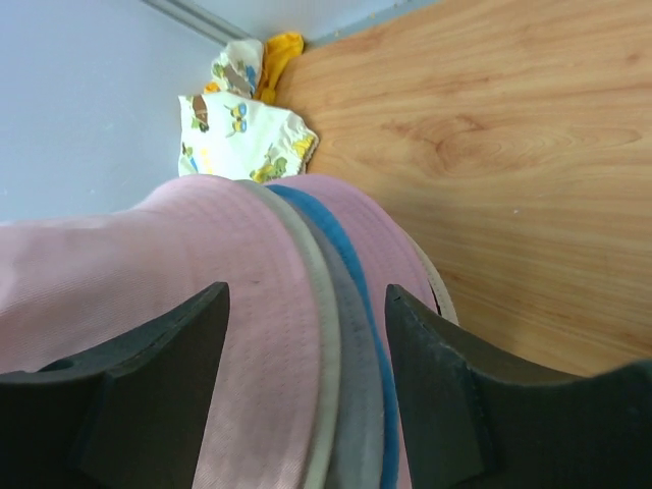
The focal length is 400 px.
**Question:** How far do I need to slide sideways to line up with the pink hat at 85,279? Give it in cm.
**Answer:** 7.4 centimetres to the left

